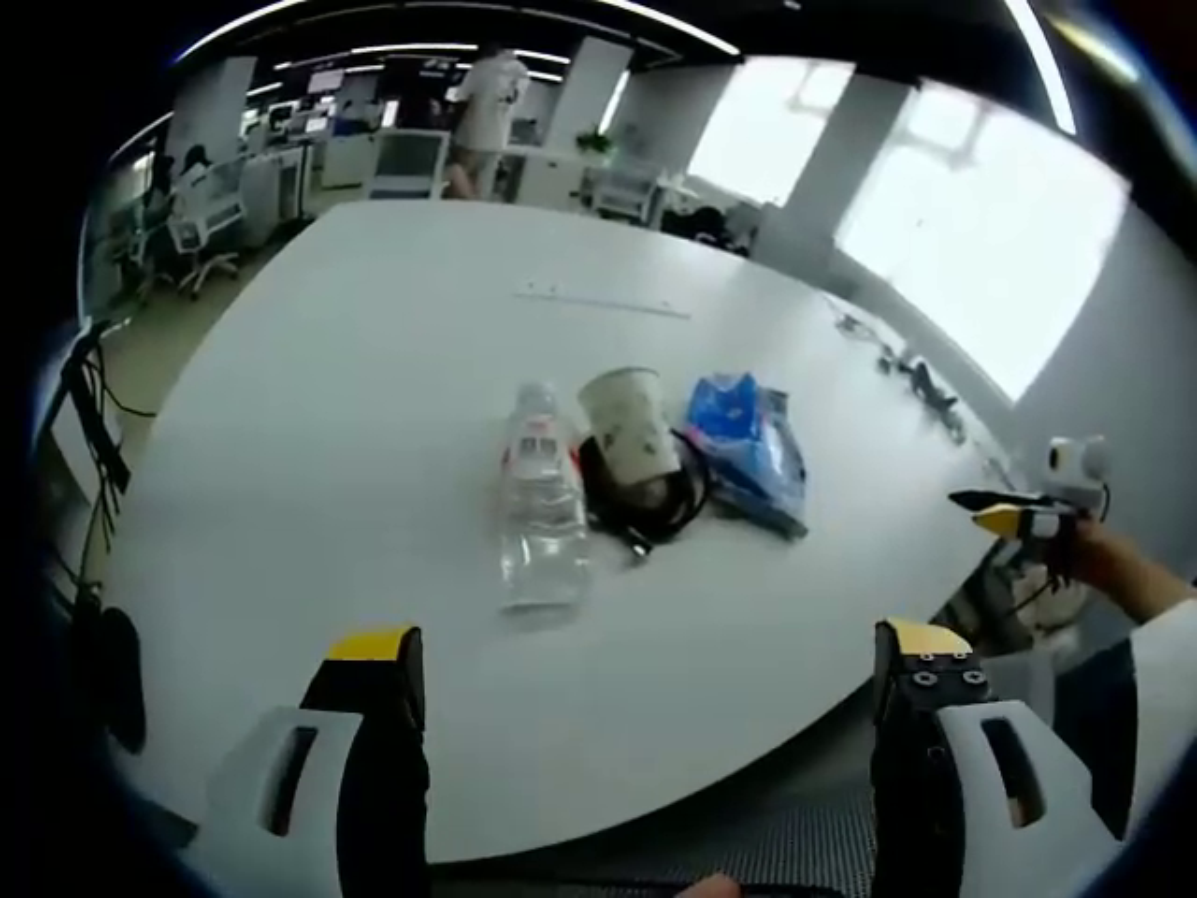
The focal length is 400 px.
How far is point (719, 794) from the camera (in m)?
0.181
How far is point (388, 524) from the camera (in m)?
0.231
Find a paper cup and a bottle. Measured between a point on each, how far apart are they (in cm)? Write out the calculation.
Paper cup: at (621, 401), depth ≈ 28.6 cm
Bottle: at (547, 541), depth ≈ 27.0 cm
Gap in the image plane ≈ 11.2 cm
Depth gap = 28.6 − 27.0 = 1.6 cm
Total distance = √(gap in the image plane² + depth gap²) = √(11.2² + 1.6²) = 11.3 cm
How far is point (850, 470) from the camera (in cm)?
48.1
